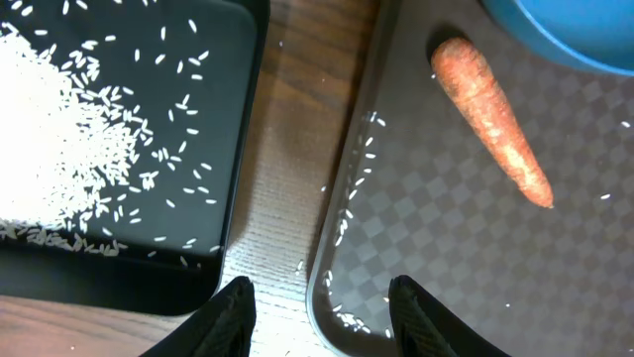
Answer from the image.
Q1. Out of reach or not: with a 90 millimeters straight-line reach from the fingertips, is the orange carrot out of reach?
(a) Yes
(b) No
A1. a

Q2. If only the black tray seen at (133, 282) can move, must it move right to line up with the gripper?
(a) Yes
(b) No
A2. a

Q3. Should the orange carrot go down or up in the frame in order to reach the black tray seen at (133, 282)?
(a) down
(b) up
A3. a

